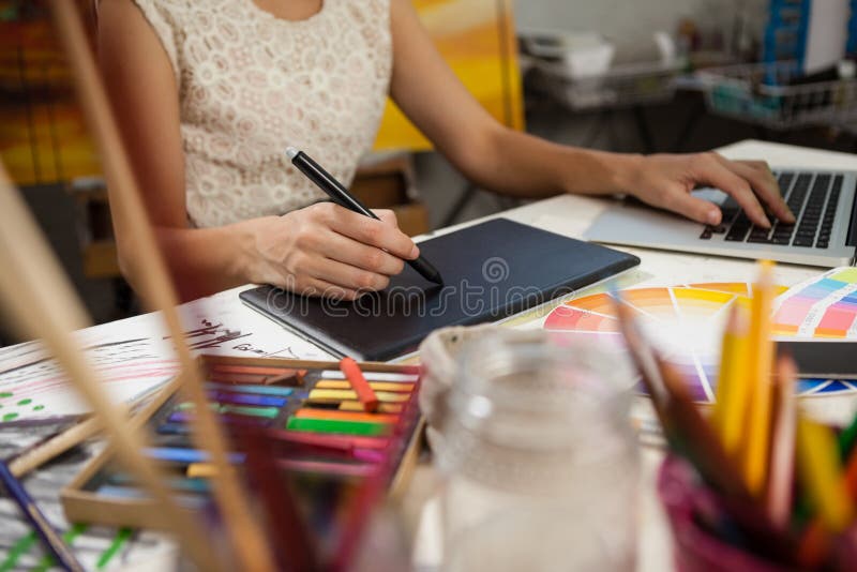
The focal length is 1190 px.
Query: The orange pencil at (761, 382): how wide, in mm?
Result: roughly 8 mm
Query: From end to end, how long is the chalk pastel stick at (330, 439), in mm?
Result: roughly 65 mm
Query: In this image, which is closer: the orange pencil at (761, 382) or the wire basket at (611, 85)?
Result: the orange pencil
